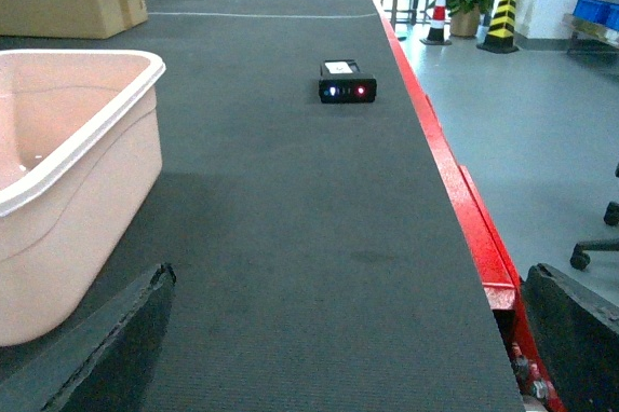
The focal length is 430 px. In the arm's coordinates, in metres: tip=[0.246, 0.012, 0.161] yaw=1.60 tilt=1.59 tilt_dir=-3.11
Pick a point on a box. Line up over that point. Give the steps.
Box: pixel (51, 179)
Where the gripper would land: below the picture
Error right in the picture ~ -0.175 m
Error up in the picture ~ 0.161 m
Picture right, in the arm's axes = (cos(yaw), sin(yaw)) = (cos(1.60), sin(1.60)) = (-0.029, 1.000)
Picture up, in the arm's axes = (-sin(yaw), cos(yaw)) = (-1.000, -0.029)
Move = error right * picture right + error up * picture up = -0.175 * (-0.029, 1.000) + 0.161 * (-1.000, -0.029) = (-0.156, -0.180) m
New position = tip + move = (0.246, 0.012) + (-0.156, -0.180) = (0.090, -0.168) m
Distance to move = sqrt((-0.156)**2 + (-0.180)**2) = 0.238 m
Lined up to begin with (within 0.02 m)? 0.238 >= 0.02, so no
